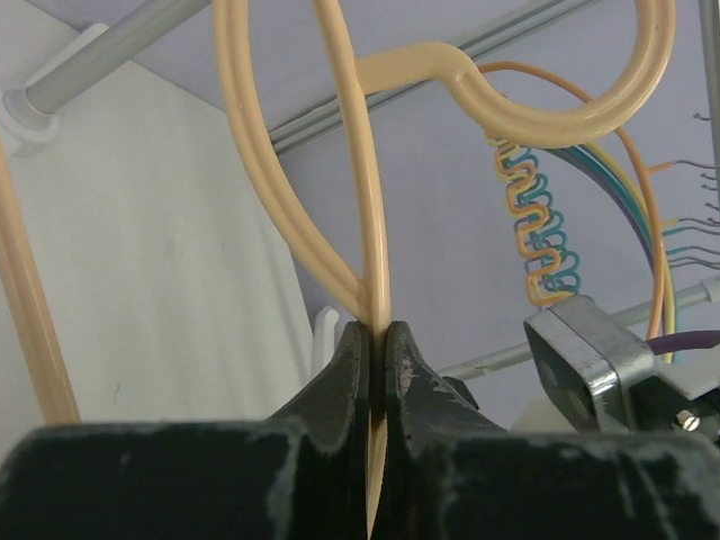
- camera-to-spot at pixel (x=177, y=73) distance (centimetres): 65.0
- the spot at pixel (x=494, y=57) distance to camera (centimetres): 71.5
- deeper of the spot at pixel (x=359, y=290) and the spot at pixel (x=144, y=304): spot at pixel (x=144, y=304)
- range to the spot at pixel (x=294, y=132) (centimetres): 83.7
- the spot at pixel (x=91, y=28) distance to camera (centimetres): 52.8
